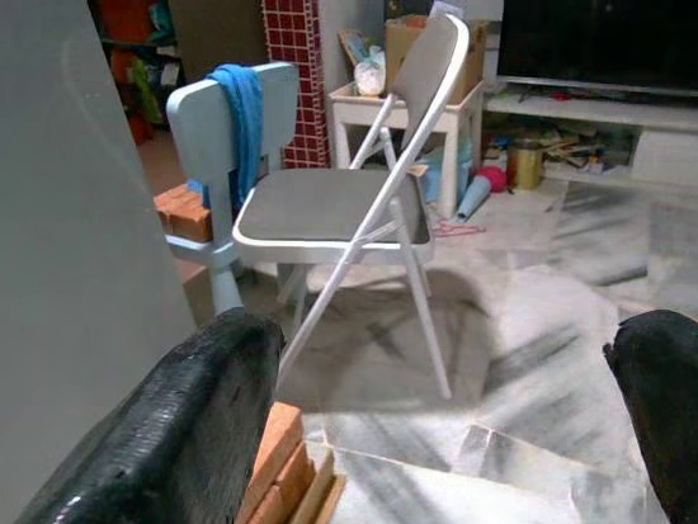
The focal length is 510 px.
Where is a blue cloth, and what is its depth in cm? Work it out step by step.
Location: (241, 83)
Opposite edges: (232, 65), (254, 185)
Size in pixels = sqrt((254 - 232)**2 + (185 - 65)**2) = 122 px
True size ~ 24.0 cm
Depth = focal length * true size / size in pixels = 510 * 24.0 / 122 = 100.3 cm
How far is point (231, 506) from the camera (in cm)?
8.1
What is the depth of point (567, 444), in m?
1.058
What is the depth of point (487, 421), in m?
1.108
